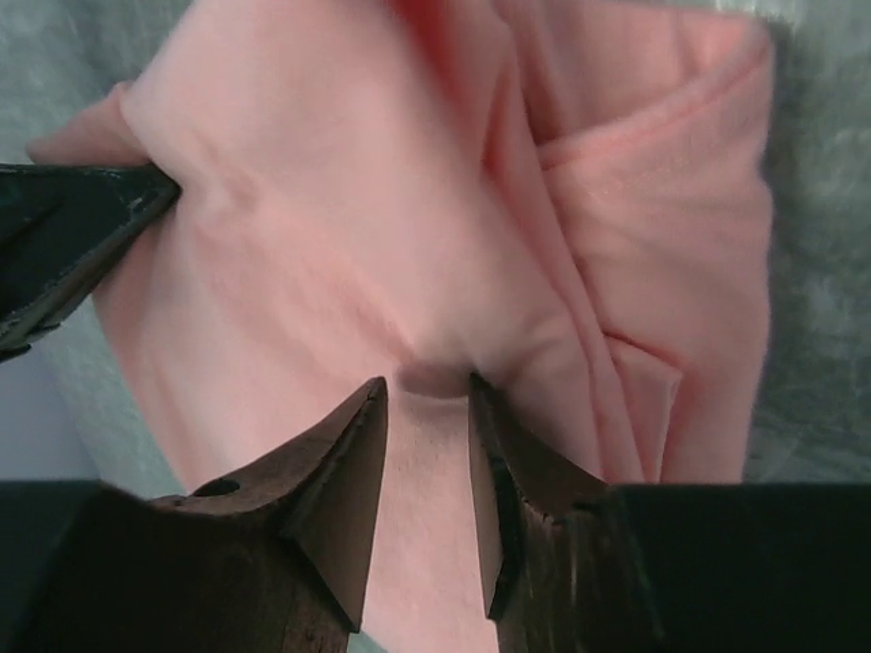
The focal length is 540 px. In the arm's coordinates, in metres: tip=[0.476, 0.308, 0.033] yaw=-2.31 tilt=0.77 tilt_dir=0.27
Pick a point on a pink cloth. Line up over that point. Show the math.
Pink cloth: at (410, 204)
Going straight down, the gripper lands at: (427, 390)
Gap right in the image ≈ 0.001 m
Gap up in the image ≈ 0.054 m
Image right, in the arm's axes = (cos(yaw), sin(yaw)) = (cos(-2.31), sin(-2.31)) = (-0.674, -0.739)
Image up, in the arm's axes = (-sin(yaw), cos(yaw)) = (0.739, -0.674)
Move = gap right × image right + gap up × image up = 0.001 × (-0.674, -0.739) + 0.054 × (0.739, -0.674) = (0.039, -0.037) m
Target = tip + move = (0.476, 0.308) + (0.039, -0.037) = (0.515, 0.271) m
Distance to move = √(0.039² + (-0.037)²) = 0.054 m
Lined up before moving (within 0.02 m)? 0.054 ≥ 0.02, so no
